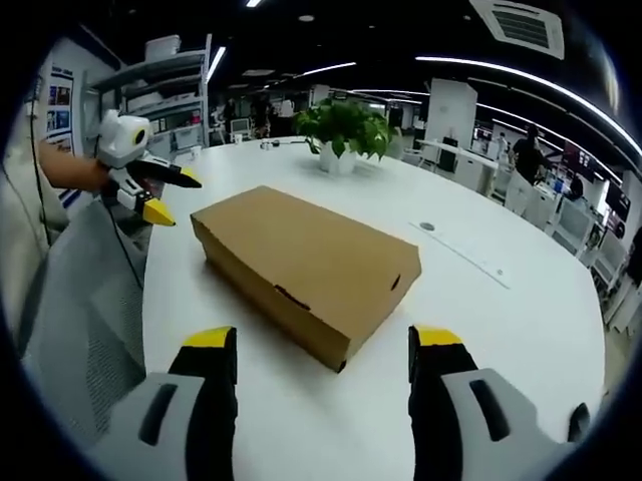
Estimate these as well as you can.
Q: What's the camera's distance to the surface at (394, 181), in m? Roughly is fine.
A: Approximately 0.75 m
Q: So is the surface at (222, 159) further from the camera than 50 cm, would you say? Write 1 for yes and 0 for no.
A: 1
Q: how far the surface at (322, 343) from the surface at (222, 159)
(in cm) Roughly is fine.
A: Approximately 112 cm
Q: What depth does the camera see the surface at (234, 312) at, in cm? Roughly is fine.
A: Approximately 25 cm
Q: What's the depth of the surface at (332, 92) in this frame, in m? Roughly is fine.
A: Approximately 5.63 m
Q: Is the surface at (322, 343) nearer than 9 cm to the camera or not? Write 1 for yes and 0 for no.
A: 0
